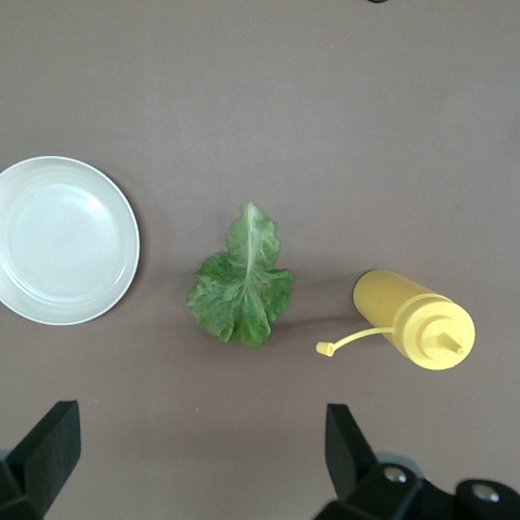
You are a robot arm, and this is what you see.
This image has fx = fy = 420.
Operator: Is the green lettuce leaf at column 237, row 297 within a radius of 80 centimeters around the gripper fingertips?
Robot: yes
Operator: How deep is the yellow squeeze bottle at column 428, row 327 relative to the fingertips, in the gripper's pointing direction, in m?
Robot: 0.178 meters
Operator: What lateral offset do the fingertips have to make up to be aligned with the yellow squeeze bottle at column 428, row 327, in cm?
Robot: right: 17.2 centimeters
